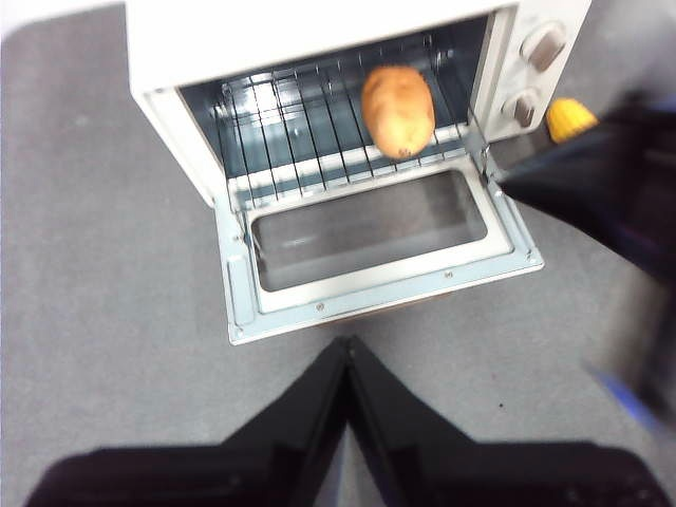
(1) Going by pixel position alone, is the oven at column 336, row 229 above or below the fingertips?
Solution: The oven at column 336, row 229 appears above the fingertips in the 2D image.
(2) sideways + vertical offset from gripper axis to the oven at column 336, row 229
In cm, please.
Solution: Move 1.1 cm to the left and 8.5 cm down.
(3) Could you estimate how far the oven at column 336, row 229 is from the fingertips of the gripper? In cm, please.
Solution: 39.7 cm in a straight line.
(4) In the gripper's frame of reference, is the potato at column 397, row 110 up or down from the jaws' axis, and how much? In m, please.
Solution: You'd move 0.043 m up.
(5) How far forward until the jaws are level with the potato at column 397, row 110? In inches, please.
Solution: Roughly 12.6 in ahead of the tips.
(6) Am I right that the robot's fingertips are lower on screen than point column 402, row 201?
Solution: Yes.
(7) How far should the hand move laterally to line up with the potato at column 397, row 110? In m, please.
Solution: Maybe 0.043 m to the right.
